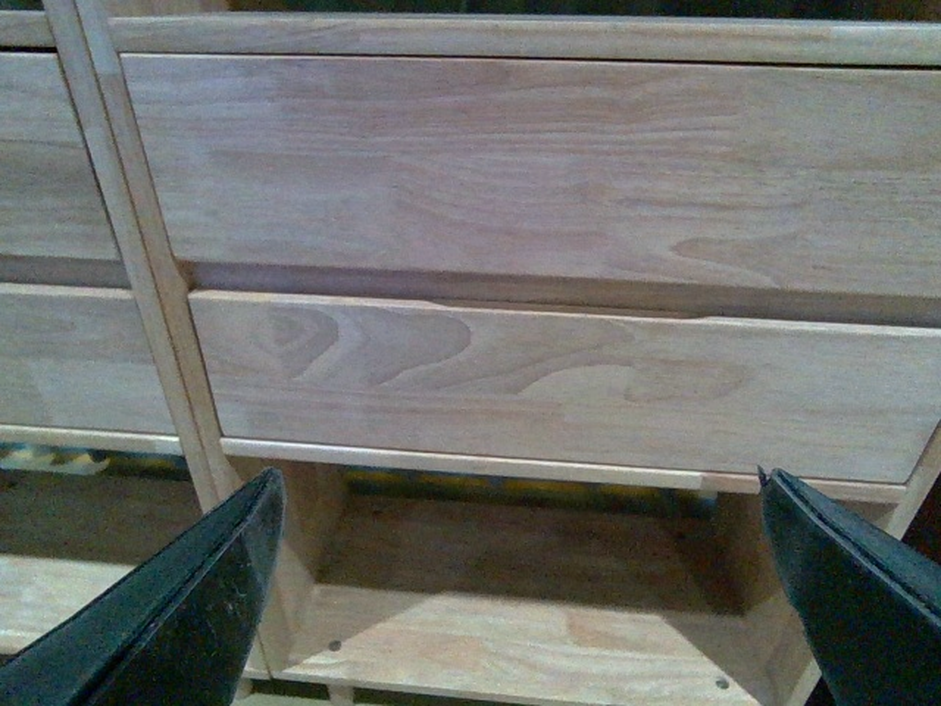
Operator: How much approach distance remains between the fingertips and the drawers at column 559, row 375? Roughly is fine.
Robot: The approach-axis offset between the TCP and the drawers at column 559, row 375 is 28 centimeters.
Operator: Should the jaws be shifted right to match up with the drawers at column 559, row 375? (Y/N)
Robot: Y
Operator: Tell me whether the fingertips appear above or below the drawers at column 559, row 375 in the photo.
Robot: The fingertips appear below the drawers at column 559, row 375 in the photo.
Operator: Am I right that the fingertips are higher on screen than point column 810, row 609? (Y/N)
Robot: Y.
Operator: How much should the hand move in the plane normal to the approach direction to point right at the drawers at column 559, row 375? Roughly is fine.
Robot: To line the gripper up with the drawers at column 559, row 375 in its own frame, it should move 6 centimeters right and 15 centimeters down.
